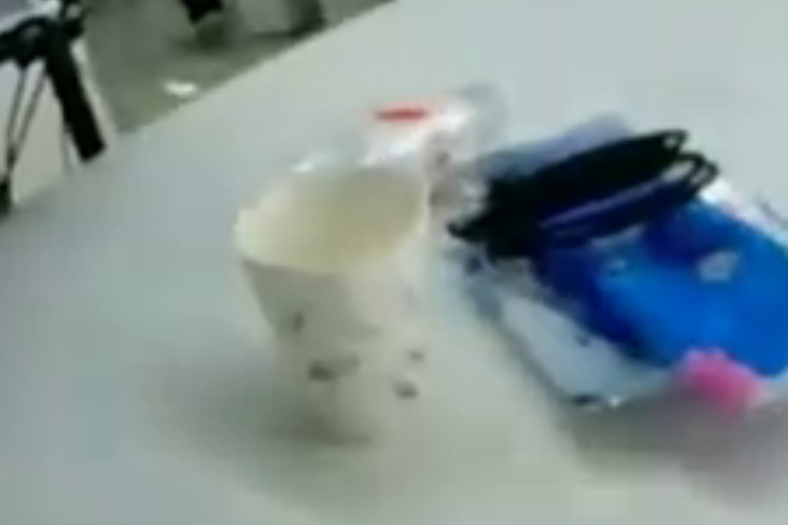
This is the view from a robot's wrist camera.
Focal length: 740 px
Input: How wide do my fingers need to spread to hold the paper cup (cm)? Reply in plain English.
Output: Looks like 5.2 centimeters.
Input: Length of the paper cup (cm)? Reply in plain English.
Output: I'd put the paper cup at 9.9 centimeters.
